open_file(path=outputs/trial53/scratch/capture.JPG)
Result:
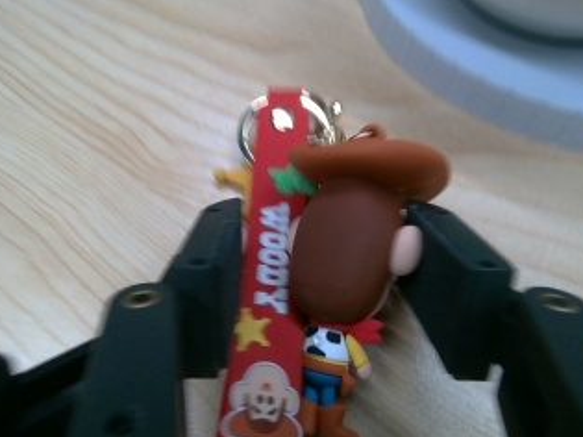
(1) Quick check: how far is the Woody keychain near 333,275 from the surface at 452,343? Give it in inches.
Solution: 1.0 inches
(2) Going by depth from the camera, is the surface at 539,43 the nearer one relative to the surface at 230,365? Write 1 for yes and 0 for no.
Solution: 0
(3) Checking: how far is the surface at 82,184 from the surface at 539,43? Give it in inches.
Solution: 6.4 inches
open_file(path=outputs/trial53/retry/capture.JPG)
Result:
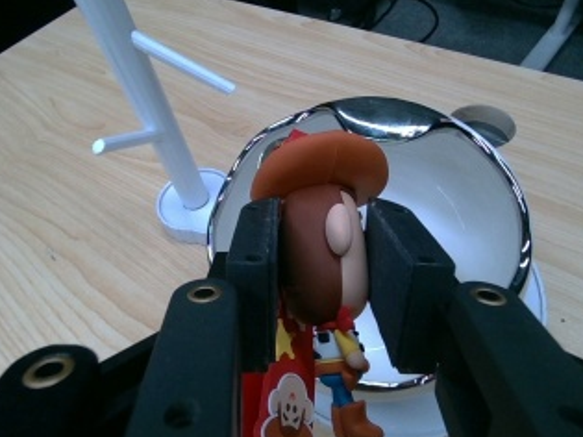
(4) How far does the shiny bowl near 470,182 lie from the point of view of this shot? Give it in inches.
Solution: 7.0 inches
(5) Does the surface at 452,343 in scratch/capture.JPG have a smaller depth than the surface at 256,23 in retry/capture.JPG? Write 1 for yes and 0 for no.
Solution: 1
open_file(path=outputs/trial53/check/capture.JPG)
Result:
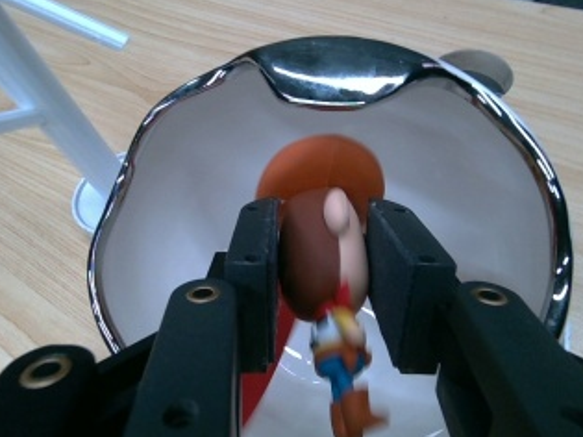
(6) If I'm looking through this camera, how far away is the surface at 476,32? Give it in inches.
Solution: 10.8 inches
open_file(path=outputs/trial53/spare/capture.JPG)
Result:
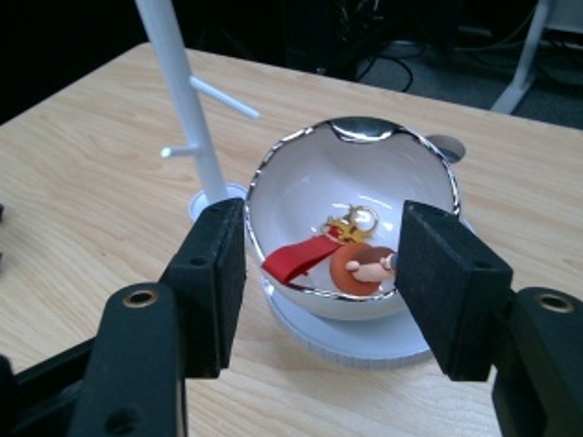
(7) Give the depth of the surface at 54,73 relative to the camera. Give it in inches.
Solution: 34.3 inches
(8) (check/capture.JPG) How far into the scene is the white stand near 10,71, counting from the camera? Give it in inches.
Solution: 5.9 inches
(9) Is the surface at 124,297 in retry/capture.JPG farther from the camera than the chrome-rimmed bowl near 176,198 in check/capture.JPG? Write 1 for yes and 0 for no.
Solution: 1
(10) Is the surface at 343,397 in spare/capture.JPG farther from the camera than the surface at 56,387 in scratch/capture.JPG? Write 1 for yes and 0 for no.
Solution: 1
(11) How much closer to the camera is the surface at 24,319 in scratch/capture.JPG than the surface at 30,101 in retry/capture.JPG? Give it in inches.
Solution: 12.3 inches
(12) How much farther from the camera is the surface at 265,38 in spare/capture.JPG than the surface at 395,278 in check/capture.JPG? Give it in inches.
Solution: 56.1 inches
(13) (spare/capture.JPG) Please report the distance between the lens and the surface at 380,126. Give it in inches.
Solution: 9.8 inches
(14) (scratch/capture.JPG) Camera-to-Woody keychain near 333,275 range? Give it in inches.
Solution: 3.2 inches
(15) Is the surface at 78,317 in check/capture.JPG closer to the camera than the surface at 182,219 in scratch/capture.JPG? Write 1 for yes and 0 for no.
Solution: 0
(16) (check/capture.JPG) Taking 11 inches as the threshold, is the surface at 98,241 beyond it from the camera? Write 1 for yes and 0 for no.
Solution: 0
